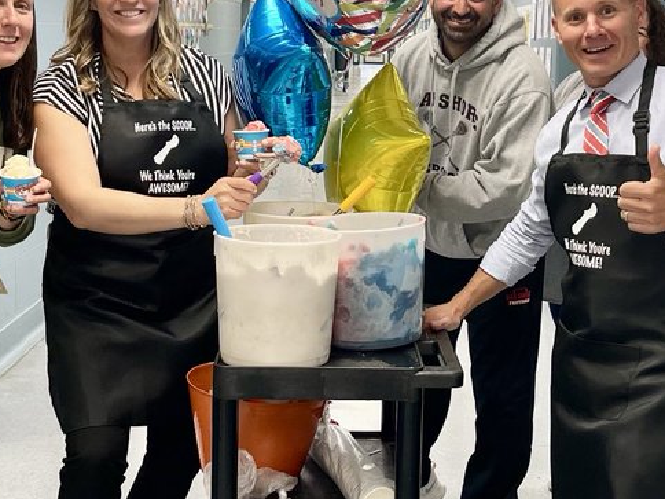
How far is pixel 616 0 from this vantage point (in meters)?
2.07

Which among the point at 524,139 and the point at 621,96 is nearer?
the point at 621,96

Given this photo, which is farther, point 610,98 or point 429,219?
point 429,219

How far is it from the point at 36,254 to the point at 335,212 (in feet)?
13.0

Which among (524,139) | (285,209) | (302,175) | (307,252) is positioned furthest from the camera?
(302,175)

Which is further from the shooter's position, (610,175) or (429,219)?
(429,219)

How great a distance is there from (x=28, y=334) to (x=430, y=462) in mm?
2818

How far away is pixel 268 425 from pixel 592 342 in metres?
0.64

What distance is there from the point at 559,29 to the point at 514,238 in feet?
1.48

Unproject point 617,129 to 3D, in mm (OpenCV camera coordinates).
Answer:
(516, -216, 2112)

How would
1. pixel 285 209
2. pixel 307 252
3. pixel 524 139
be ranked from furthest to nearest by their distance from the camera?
pixel 524 139 > pixel 285 209 > pixel 307 252

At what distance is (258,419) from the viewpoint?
229cm

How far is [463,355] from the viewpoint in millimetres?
4609

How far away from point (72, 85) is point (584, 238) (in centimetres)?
106

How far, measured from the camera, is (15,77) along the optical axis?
2576 mm

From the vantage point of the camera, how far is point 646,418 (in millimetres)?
2027

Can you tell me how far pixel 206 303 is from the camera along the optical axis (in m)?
2.54

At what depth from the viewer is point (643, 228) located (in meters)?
1.88

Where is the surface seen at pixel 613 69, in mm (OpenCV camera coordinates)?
(511, -327, 2117)

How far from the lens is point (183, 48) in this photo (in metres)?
2.55

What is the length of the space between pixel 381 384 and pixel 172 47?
2.86 ft

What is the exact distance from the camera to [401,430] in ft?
7.16

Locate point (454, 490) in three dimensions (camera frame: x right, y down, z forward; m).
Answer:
(0.41, 0.80, 3.99)
